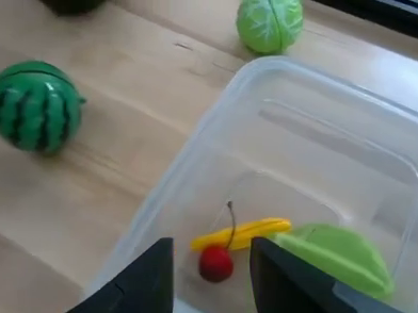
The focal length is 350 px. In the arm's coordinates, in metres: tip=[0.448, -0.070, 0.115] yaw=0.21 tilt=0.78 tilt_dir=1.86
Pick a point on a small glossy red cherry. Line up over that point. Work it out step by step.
Small glossy red cherry: pixel (216, 262)
Where the gripper would land: (213, 299)
Gap right in the image: about 0.003 m
Gap up in the image: about 0.022 m
Image right, in the arm's axes = (cos(yaw), sin(yaw)) = (cos(0.21), sin(0.21)) = (0.978, 0.208)
Image up, in the arm's axes = (-sin(yaw), cos(yaw)) = (-0.208, 0.978)
Move = gap right * image right + gap up * image up = 0.003 * (0.978, 0.208) + 0.022 * (-0.208, 0.978) = (-0.002, 0.022) m
Target = tip + move = (0.448, -0.070) + (-0.002, 0.022) = (0.446, -0.048) m
Length of the move = sqrt((-0.002)^2 + 0.022^2) = 0.022 m
Lined up before the move (within 0.02 m)? 0.022 >= 0.02, so no
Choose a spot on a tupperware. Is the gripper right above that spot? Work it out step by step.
Tupperware: pixel (304, 202)
Where the gripper would land: (213, 299)
Gap right in the image: about 0.066 m
Gap up in the image: about 0.065 m
Image right, in the arm's axes = (cos(yaw), sin(yaw)) = (cos(0.21), sin(0.21)) = (0.978, 0.208)
Image up, in the arm's axes = (-sin(yaw), cos(yaw)) = (-0.208, 0.978)
Move = gap right * image right + gap up * image up = 0.066 * (0.978, 0.208) + 0.065 * (-0.208, 0.978) = (0.051, 0.077) m
Target = tip + move = (0.448, -0.070) + (0.051, 0.077) = (0.499, 0.007) m
Length of the move = sqrt(0.051^2 + 0.077^2) = 0.092 m
Lined up (within 0.02 m)? 0.092 >= 0.02, so no
